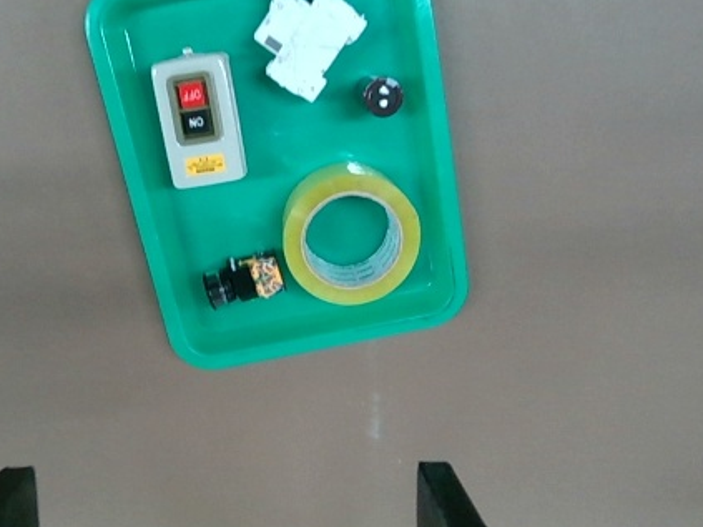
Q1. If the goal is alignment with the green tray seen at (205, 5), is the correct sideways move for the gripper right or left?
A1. Left.

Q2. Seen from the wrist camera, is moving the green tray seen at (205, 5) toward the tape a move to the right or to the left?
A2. Right.

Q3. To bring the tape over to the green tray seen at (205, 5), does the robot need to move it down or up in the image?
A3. Up.

